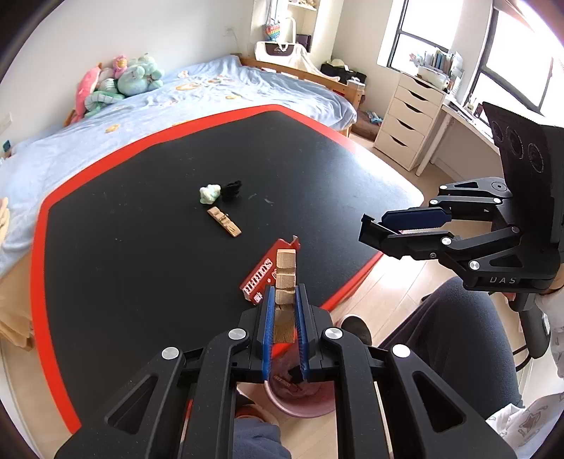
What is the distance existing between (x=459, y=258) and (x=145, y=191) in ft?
1.314

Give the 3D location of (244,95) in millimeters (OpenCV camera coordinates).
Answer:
(-181, -645, 805)

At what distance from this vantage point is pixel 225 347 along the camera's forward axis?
0.070 meters

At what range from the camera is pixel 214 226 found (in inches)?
10.79

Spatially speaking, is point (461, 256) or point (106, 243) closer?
point (461, 256)

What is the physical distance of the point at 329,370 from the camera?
0.065 metres

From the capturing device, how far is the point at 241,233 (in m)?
0.273

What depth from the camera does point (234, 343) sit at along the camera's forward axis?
0.073m

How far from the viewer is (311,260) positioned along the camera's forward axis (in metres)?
0.262

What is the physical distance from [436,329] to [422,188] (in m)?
1.343

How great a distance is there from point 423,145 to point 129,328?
1698 millimetres

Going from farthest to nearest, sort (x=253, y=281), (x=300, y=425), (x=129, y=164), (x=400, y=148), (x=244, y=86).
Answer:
(x=400, y=148) → (x=244, y=86) → (x=300, y=425) → (x=129, y=164) → (x=253, y=281)

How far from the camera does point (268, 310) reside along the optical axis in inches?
3.81

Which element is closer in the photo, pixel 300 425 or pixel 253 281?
pixel 253 281

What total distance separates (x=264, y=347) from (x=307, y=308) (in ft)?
0.096

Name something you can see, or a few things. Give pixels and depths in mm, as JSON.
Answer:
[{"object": "small black scrap", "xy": [231, 189], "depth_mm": 294}, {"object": "pale green wad", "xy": [210, 194], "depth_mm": 285}, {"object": "bed", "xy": [176, 92], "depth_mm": 816}, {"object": "black table", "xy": [141, 247], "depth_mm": 239}, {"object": "notched wooden block", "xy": [284, 279], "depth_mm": 128}]

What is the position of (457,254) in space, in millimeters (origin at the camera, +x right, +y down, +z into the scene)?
(108, 9, 104)

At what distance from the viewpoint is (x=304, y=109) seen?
2.361ft
